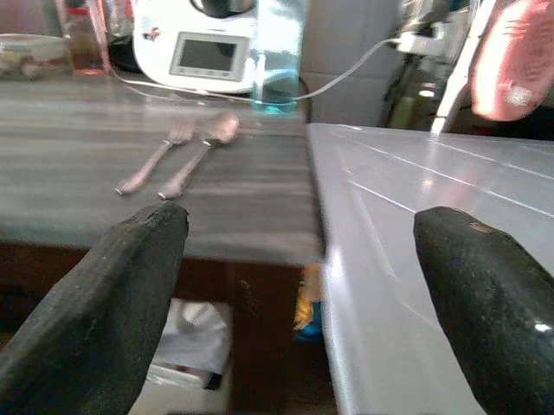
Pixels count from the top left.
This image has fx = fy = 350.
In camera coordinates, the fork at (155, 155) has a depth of 0.350 m.
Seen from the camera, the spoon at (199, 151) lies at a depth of 0.372 m.
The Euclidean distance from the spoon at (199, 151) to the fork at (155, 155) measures 0.046 m.
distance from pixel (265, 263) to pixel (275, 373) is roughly 0.166 m
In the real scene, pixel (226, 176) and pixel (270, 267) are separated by 0.111 m, point to point.
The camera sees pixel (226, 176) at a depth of 0.325 m.
